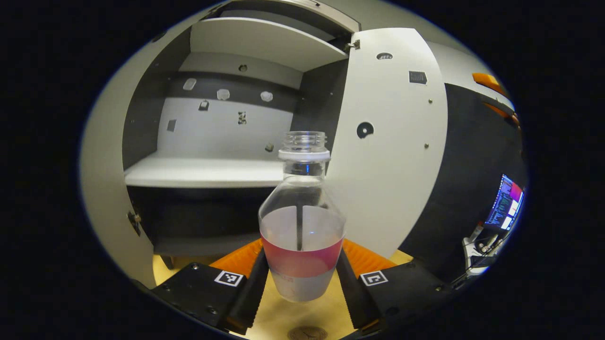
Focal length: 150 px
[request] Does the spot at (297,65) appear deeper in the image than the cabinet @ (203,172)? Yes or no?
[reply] Yes.
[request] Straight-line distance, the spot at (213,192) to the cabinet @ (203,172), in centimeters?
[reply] Somewhere around 18.9 cm.
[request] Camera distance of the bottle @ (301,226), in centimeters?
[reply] I'd say 8.3 cm.
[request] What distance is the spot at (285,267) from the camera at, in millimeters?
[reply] I'd say 89 mm.
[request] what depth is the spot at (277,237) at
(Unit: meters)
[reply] About 0.085 m from the camera.
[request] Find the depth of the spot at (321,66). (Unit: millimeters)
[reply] The spot at (321,66) sits about 438 mm away.
